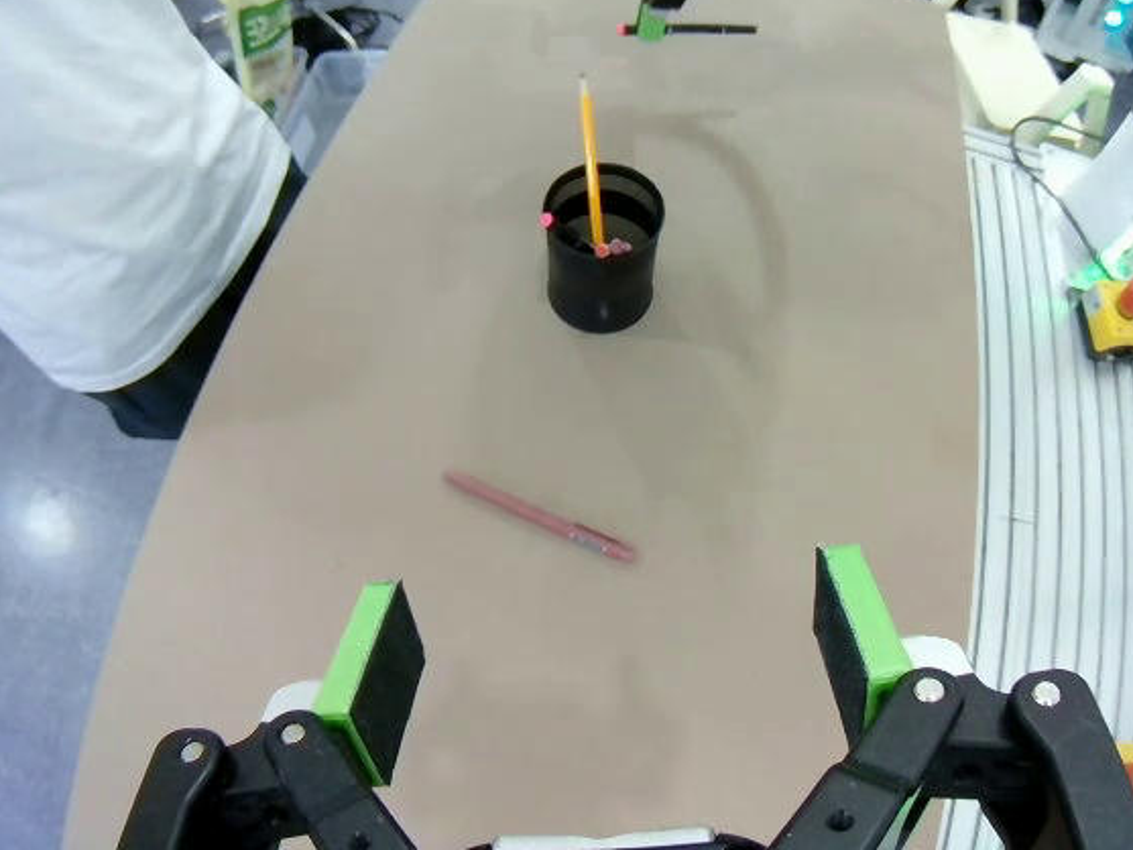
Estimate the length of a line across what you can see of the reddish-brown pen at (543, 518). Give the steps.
True size ≈ 14.3 cm
Opposite edges: (445, 476), (635, 558)
Size in pixels = sqrt((635 - 445)^2 + (558 - 476)^2) = 207 px
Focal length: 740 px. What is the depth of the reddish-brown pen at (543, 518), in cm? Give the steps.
Depth = focal length * true size / size in pixels = 740 * 14.3 / 207 = 51.1 cm
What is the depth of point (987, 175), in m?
0.836
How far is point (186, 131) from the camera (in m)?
0.586
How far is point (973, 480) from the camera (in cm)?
51.3
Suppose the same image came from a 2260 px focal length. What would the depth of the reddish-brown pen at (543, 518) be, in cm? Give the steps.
Depth = focal length * true size / size in pixels = 2260 * 14.3 / 207 = 156.1 cm
